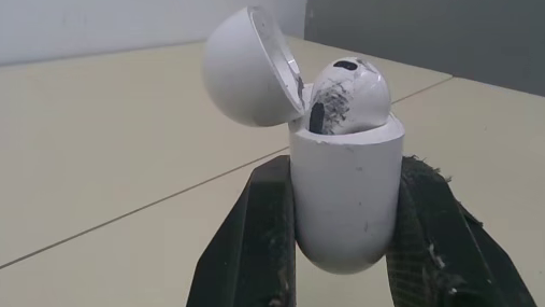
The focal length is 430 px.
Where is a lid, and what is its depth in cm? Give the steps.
Position in the image: (251, 72)
Endpoints: (225, 20), (273, 124)
Size in pixels = sqrt((273 - 225)**2 + (124 - 20)**2) = 115 px
True size ~ 1.9 cm
Depth = focal length * true size / size in pixels = 430 * 1.9 / 115 = 7.1 cm
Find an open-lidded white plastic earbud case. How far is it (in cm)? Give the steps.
Position in the image: (346, 175)
Endpoints: (248, 7), (388, 242)
Size in pixels = sqrt((388 - 248)**2 + (242 - 7)**2) = 274 px
True size ~ 4.8 cm
Depth = focal length * true size / size in pixels = 430 * 4.8 / 274 = 7.5 cm
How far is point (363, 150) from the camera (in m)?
0.07
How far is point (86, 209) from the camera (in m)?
0.26
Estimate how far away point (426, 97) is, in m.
0.52
